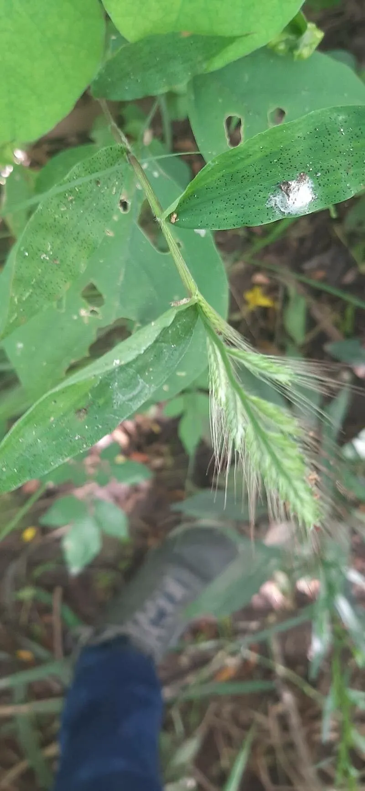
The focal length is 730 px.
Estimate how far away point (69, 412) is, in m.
0.424
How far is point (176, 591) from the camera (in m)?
0.942
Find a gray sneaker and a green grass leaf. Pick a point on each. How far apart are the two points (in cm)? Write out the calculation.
Gray sneaker: pixel (169, 587), depth ≈ 93.4 cm
Green grass leaf: pixel (225, 689), depth ≈ 89.3 cm
Gap in the image plane ≈ 13.2 cm
Depth gap = 93.4 - 89.3 = 4.1 cm
Total distance = sqrt(gap in the image plane^2 + depth gap^2) = sqrt(13.2^2 + 4.1^2) = 13.8 cm
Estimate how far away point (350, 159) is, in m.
0.431
